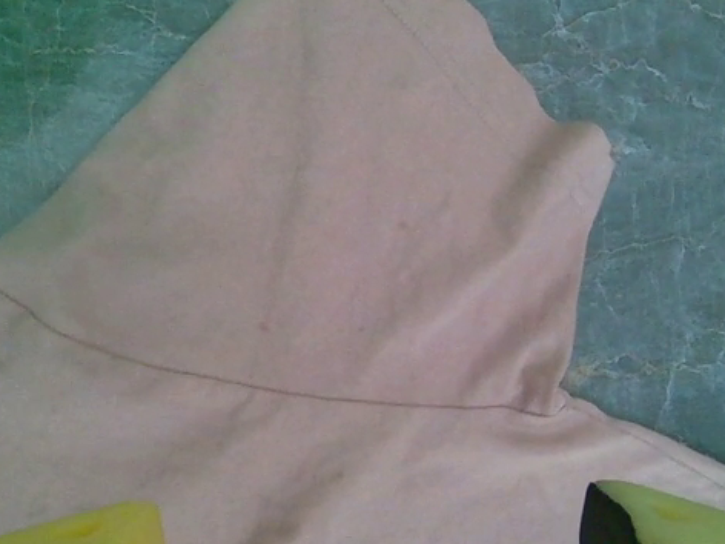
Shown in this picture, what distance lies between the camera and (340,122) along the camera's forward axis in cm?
22.0

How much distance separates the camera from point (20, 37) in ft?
0.59

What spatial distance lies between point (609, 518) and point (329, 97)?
0.577 ft

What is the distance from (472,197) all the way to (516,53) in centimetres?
6.1

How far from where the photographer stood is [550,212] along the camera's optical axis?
259 millimetres

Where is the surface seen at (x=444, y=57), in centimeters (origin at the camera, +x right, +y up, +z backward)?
(3.1, 8.2, -23.3)

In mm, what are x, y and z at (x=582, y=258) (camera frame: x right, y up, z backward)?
(98, 6, -269)

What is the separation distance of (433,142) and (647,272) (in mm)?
128

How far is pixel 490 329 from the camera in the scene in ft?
0.83

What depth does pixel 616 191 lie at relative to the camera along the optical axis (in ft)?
0.89

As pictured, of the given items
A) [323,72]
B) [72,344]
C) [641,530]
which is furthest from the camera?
[323,72]

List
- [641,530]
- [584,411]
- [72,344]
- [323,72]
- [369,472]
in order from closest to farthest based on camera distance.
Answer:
[641,530] < [72,344] < [323,72] < [369,472] < [584,411]

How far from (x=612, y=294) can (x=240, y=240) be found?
17.3cm

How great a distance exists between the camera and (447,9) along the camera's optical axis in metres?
0.23

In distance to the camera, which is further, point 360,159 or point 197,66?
point 360,159

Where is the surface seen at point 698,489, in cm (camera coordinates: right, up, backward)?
(17.8, -11.5, -31.5)

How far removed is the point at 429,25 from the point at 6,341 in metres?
0.18

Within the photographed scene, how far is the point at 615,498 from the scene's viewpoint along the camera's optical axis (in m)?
0.07

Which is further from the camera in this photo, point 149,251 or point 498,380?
point 498,380

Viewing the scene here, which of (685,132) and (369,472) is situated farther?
(685,132)

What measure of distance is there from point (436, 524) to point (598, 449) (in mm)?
89

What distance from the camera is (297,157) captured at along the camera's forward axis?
215 mm

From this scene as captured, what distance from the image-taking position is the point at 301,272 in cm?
22.0
